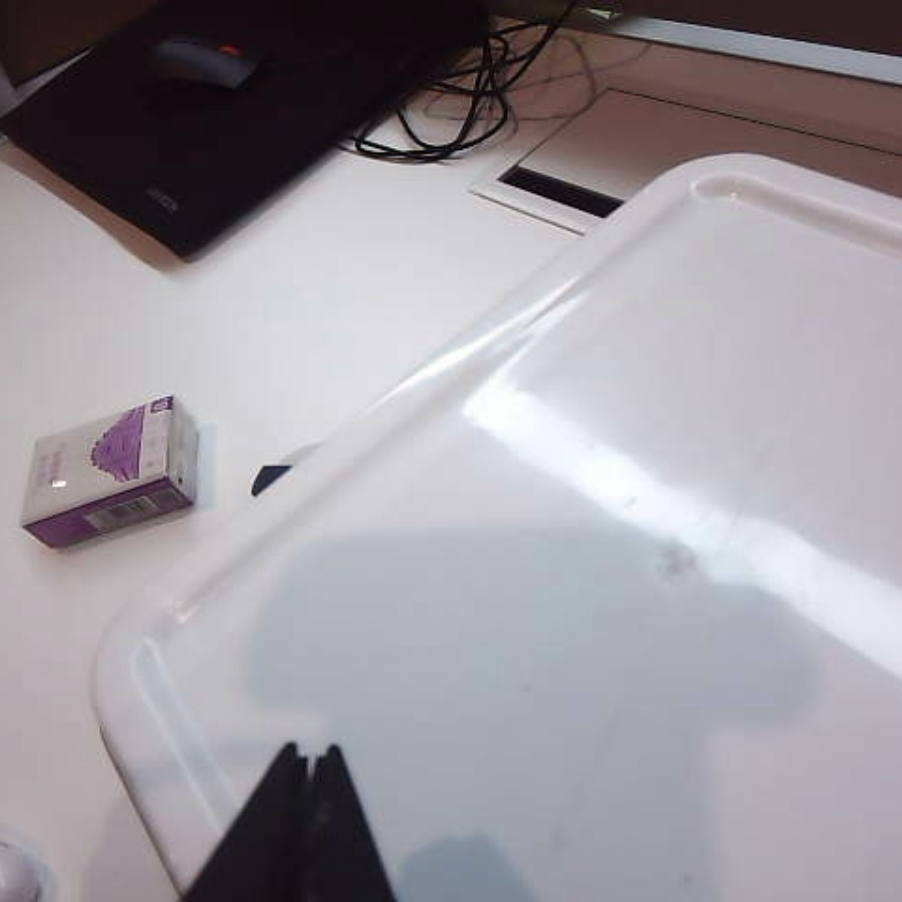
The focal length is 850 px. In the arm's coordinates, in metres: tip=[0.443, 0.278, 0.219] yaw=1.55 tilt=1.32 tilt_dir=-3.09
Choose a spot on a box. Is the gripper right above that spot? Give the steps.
Box: at (117, 470)
Going straight down, the gripper lands: below the image
Error right in the image ≈ -0.169 m
Error up in the image ≈ 0.217 m
Image right, in the arm's axes = (cos(yaw), sin(yaw)) = (cos(1.55), sin(1.55)) = (0.021, 1.000)
Image up, in the arm's axes = (-sin(yaw), cos(yaw)) = (-1.000, 0.021)
Move = error right * image right + error up * image up = -0.169 * (0.021, 1.000) + 0.217 * (-1.000, 0.021) = (-0.221, -0.164) m
New position = tip + move = (0.443, 0.278) + (-0.221, -0.164) = (0.222, 0.114) m
Distance to move = sqrt((-0.221)^2 + (-0.164)^2) = 0.275 m
Lined up (within 0.02 m)? 0.275 >= 0.02, so no
